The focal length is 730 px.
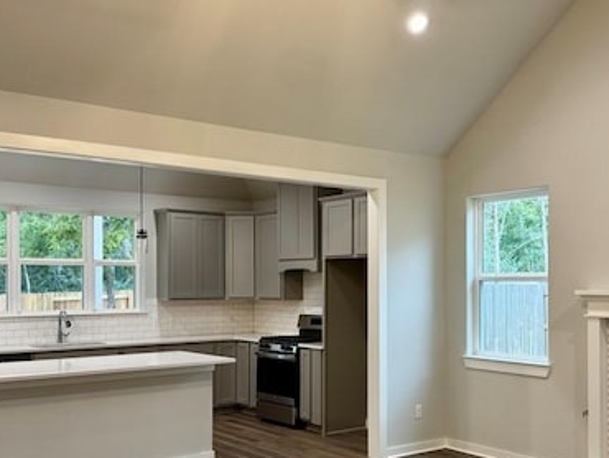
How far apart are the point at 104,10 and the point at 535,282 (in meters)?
3.79

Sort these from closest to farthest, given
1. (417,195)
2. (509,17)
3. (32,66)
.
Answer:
(32,66)
(509,17)
(417,195)

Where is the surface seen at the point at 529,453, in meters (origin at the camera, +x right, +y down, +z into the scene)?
(1.82, 1.82, 5.73)

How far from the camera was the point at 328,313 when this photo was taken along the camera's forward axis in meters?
7.17

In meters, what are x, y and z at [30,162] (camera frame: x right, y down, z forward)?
(-2.76, -0.66, 7.61)

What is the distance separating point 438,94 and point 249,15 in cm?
189

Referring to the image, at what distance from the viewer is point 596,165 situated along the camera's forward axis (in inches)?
212

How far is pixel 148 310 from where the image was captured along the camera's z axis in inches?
344

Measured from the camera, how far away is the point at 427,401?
643 centimetres

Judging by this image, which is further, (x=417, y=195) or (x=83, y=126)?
(x=417, y=195)

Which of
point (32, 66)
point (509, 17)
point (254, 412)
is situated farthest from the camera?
point (254, 412)

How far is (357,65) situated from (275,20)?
832 mm

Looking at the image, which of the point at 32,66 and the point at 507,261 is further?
the point at 507,261

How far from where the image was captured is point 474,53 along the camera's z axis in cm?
569

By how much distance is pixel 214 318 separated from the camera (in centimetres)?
924

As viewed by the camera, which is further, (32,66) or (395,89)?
(395,89)

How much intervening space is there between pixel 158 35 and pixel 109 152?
33.8 inches

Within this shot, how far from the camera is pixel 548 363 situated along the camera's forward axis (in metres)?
5.63

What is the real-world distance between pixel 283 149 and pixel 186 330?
12.7ft

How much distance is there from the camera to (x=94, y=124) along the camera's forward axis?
494cm

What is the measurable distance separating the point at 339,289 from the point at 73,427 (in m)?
2.89

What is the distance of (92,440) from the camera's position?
5535mm

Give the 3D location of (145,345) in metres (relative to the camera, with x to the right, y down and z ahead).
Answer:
(-1.77, 1.30, 8.19)
